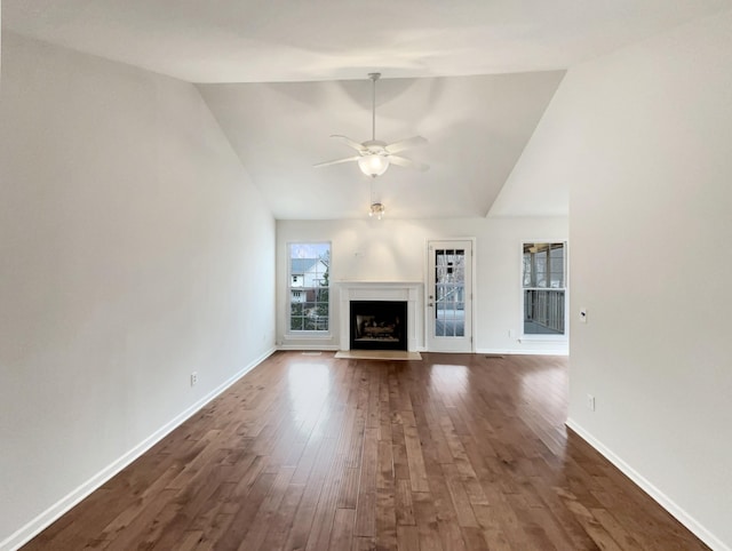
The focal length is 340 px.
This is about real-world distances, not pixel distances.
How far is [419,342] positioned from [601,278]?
3836 mm

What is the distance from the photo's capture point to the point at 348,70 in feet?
8.63

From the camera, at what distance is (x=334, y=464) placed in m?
2.56

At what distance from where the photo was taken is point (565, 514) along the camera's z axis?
2.04 m

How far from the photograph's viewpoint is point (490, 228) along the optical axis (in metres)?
6.24

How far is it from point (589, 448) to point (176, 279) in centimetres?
390

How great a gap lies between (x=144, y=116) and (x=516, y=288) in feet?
19.1

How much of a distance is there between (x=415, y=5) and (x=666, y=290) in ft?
7.31

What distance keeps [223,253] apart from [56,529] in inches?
112

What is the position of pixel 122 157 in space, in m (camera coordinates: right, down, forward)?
(-1.81, -0.88, 2.55)

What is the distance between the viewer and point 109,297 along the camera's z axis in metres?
2.42

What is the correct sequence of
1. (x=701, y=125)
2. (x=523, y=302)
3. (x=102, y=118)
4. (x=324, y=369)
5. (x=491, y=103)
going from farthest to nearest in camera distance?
(x=523, y=302) → (x=324, y=369) → (x=491, y=103) → (x=102, y=118) → (x=701, y=125)

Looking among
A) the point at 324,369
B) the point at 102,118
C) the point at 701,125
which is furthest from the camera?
the point at 324,369

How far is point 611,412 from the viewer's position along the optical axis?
105 inches

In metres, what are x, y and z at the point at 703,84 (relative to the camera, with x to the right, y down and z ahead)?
(1.87, -1.06, 1.90)

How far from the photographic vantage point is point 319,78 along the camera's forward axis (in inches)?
111

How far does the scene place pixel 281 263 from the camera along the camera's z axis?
6.52m

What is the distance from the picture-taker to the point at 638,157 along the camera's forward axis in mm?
2379

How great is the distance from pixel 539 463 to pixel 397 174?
387 cm

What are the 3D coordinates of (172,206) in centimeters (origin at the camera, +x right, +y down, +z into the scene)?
(-178, -64, 316)

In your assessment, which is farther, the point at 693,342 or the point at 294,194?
the point at 294,194

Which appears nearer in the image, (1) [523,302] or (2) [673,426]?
(2) [673,426]

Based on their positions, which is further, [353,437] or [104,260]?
[353,437]
